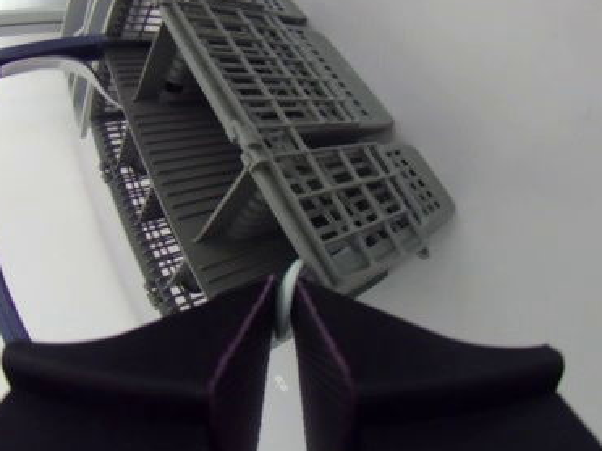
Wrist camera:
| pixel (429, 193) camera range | 18 centimetres |
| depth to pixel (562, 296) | 16 centimetres |
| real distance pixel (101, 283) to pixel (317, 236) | 71 centimetres |
